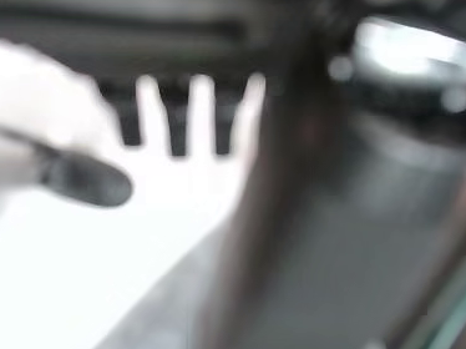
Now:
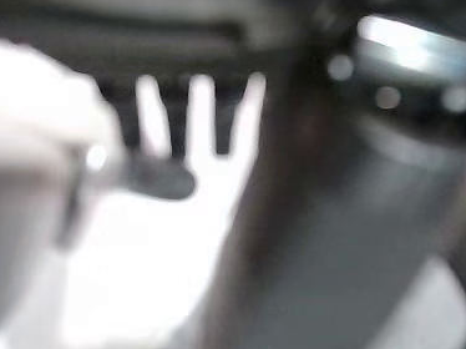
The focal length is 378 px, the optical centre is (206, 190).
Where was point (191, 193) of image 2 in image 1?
[128, 198]
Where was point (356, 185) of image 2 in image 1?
on the gripper
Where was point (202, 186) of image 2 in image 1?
[137, 192]
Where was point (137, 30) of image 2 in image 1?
on the gripper
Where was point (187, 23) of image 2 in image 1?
on the gripper
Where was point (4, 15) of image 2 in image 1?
on the gripper
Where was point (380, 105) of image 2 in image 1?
on the gripper
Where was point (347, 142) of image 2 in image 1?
on the gripper
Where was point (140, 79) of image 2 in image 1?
on the gripper
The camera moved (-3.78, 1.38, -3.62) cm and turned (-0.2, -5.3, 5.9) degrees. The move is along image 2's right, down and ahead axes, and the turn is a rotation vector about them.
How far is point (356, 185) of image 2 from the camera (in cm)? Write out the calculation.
Match in image 1: it moves with the camera, so can't triangulate
Depth ≈ 8.5 cm
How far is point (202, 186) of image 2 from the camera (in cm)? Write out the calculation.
Match in image 1: (137, 192)
Lens distortion: small
Corrected for the turn = (137, 192) rotated by (0.2, 5.3, -5.9) degrees = (173, 196)
Parallax in x = 173 - 202 = -29 px
Pixels from centre = 173 - 206 = -33 px
Depth = (focal length * move right - pixels from centre * move ahead) / parallax = (378 * (-3.78) - (-33) * (-3.62)) / (-29) = (-1428.84 - 119.46) / (-29) = -1548.3 / (-29) = 53.4 cm
